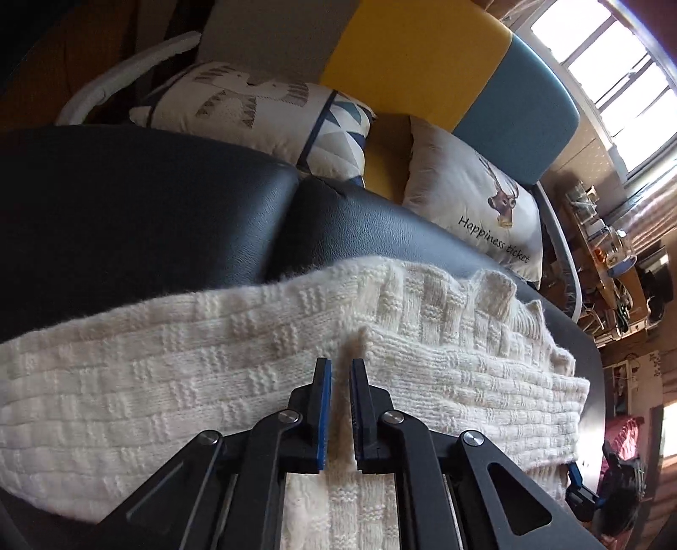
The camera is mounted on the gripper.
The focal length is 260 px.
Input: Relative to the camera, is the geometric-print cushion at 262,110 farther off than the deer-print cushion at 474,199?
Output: no
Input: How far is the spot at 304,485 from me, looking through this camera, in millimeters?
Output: 105 mm
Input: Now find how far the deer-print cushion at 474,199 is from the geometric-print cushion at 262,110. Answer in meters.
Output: 0.478 m
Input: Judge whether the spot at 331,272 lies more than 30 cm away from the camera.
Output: no
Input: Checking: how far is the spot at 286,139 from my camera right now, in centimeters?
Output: 37.6 cm
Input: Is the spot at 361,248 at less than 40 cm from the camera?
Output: yes
